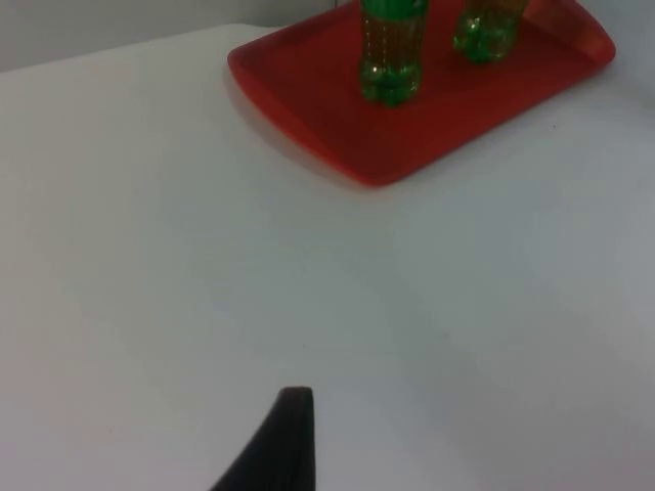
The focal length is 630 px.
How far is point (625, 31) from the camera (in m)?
0.726
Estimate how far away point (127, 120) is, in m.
0.627
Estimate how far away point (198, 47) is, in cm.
70.9
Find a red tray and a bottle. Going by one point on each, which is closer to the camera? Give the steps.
Red tray: pixel (297, 72), depth ≈ 67.2 cm
Bottle: pixel (392, 23), depth ≈ 56.2 cm
Depths: 56.2 < 67.2
Answer: bottle
